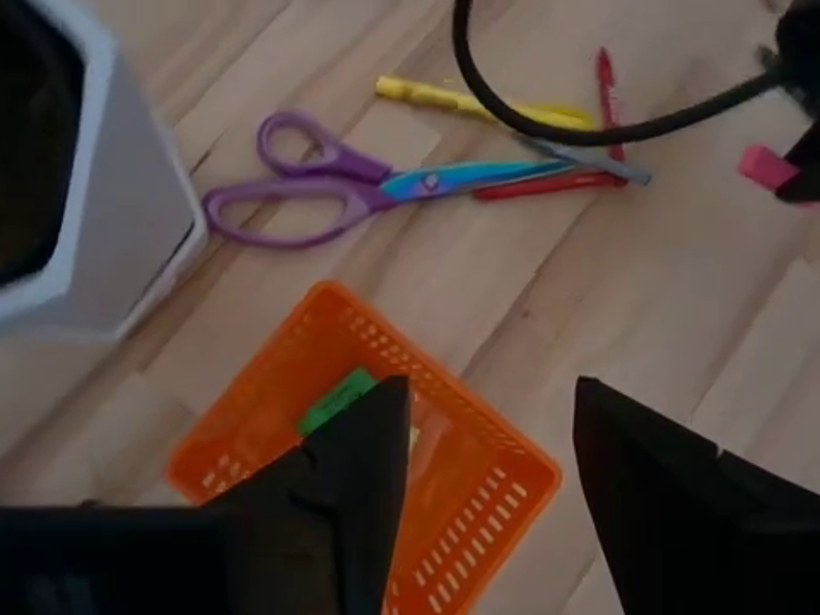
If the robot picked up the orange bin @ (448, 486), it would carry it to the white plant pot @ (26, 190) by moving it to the left in the frame.
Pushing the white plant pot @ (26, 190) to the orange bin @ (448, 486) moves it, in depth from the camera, farther
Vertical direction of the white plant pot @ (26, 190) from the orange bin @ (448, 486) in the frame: up
